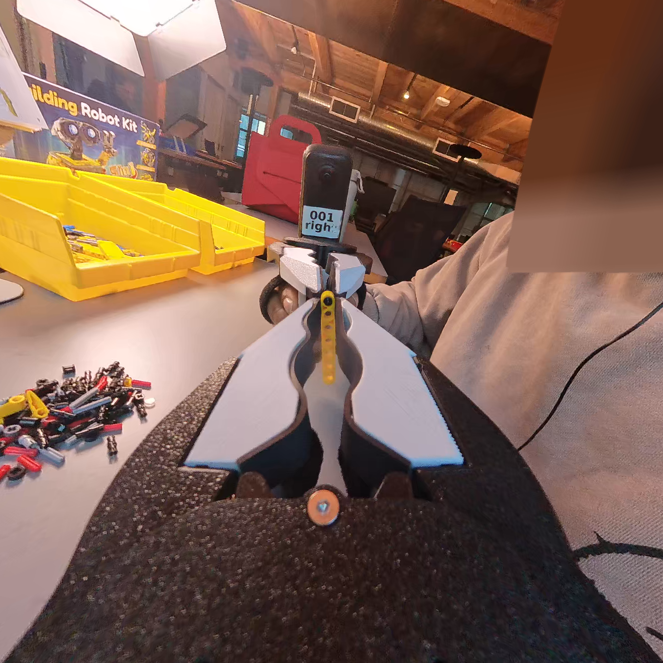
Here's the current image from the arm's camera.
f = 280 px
Question: Does the thin yellow beam @ (328, 344) or the spot at pixel (470, 467) sit farther from the camera?
Answer: The thin yellow beam @ (328, 344)

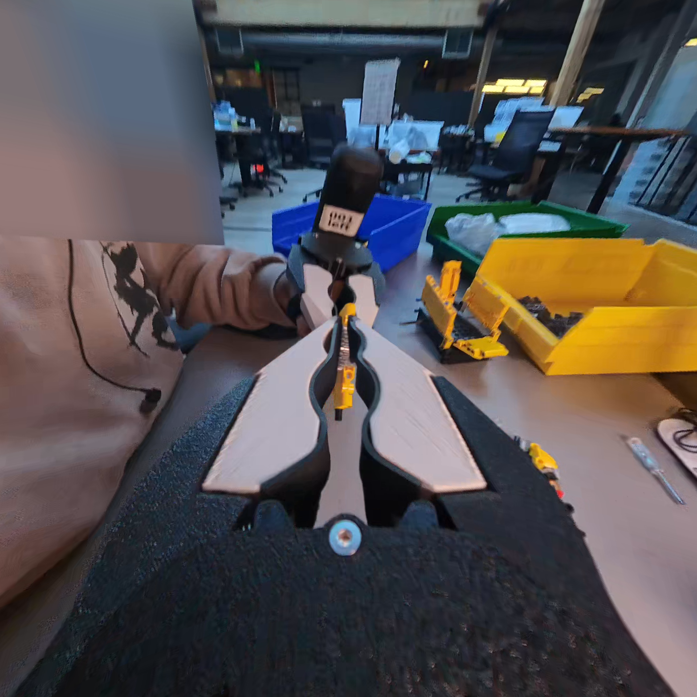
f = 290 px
Question: Does the spot at pixel (111, 623) or the spot at pixel (293, 274) sit farther from the camera?
Answer: The spot at pixel (293, 274)

